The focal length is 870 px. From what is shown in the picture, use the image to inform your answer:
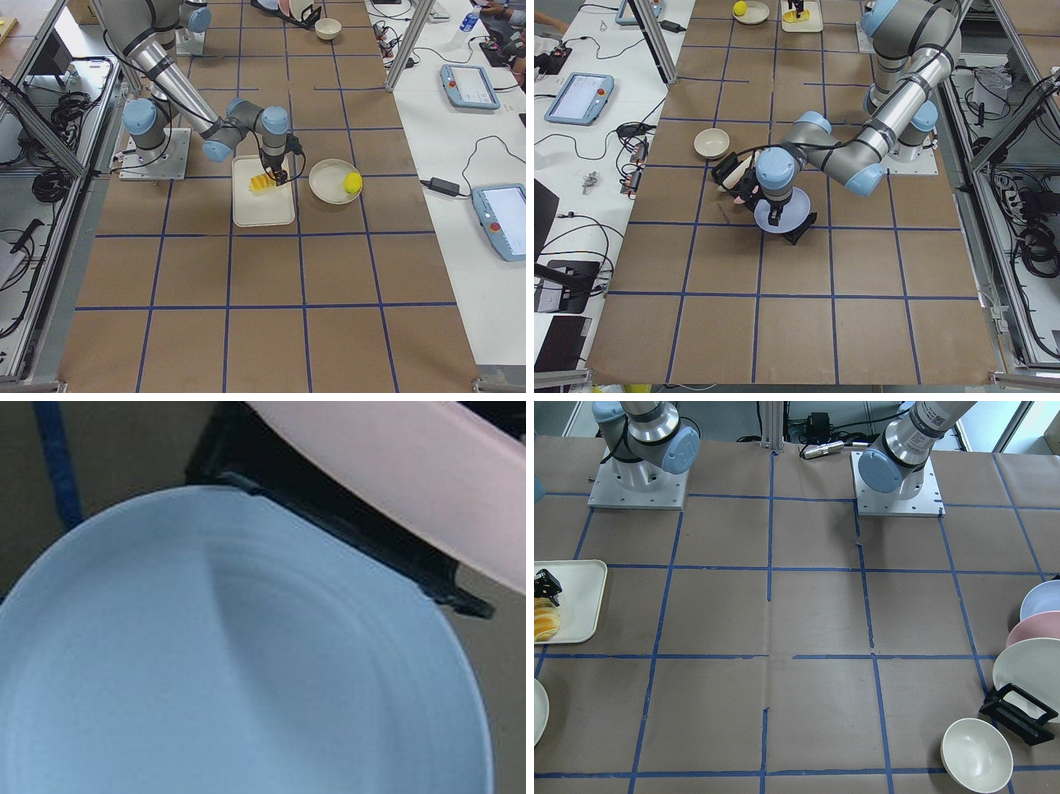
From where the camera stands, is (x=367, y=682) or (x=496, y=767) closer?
(x=367, y=682)

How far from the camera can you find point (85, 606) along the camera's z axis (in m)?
0.318

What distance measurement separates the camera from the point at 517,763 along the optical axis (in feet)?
1.316

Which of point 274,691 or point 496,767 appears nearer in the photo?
point 274,691

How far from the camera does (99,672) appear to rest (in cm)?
32.4

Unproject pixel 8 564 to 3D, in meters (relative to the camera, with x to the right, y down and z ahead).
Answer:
(-0.100, -0.013, 0.339)

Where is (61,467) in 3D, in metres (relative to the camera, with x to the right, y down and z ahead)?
(-0.080, -0.051, 0.345)

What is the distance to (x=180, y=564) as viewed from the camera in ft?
1.085

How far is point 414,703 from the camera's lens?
34.2 cm

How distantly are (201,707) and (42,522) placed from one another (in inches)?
3.80

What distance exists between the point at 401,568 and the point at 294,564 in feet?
0.156

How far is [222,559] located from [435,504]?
142 mm

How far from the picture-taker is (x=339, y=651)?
0.346m

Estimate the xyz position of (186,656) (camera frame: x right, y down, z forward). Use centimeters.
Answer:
(-3.0, 2.3, 33.5)

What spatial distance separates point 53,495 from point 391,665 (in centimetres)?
14.9

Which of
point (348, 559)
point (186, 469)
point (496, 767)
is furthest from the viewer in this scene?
point (496, 767)

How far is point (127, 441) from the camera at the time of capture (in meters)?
0.352

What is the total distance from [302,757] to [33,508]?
0.146 m

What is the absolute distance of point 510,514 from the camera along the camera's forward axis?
7.69 inches

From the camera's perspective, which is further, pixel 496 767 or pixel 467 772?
pixel 496 767

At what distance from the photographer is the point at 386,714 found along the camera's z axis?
348 millimetres

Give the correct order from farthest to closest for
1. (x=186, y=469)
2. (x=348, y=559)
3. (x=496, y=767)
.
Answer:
1. (x=496, y=767)
2. (x=186, y=469)
3. (x=348, y=559)

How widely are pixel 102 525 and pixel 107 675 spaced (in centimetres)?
6.2
